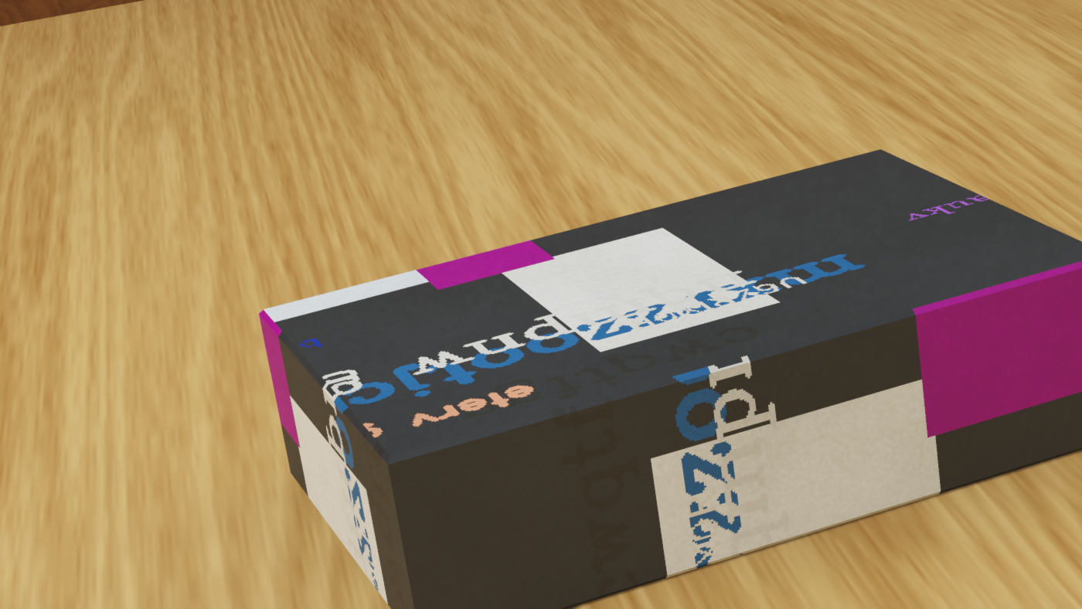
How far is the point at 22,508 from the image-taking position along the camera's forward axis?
16.36 inches

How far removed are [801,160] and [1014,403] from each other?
0.583 ft

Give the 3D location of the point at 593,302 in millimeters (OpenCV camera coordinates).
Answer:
(8, 0, 380)

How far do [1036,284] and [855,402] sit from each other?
34mm

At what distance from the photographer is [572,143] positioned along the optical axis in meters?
0.577

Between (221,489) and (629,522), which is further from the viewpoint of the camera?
(221,489)

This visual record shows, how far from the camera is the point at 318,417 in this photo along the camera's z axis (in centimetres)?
37.4

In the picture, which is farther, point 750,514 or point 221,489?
point 221,489

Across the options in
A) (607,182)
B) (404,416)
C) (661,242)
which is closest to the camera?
(404,416)

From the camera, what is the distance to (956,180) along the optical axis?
509 millimetres

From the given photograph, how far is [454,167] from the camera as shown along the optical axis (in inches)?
22.56

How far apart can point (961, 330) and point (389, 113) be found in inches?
11.56

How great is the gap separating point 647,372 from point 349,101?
1.025 feet

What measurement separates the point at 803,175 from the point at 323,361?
0.102 meters

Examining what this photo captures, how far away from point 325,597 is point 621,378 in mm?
59

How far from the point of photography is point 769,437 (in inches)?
13.92

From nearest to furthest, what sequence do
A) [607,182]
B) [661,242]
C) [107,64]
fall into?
[661,242] < [607,182] < [107,64]

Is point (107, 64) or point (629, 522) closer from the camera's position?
point (629, 522)

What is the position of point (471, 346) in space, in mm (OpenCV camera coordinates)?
(-11, 7, 369)

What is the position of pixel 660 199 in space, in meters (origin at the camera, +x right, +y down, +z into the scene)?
(0.027, -0.023, 0.526)

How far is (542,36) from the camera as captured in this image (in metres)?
0.683

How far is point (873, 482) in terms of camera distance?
362 mm

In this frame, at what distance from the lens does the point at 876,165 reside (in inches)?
16.72
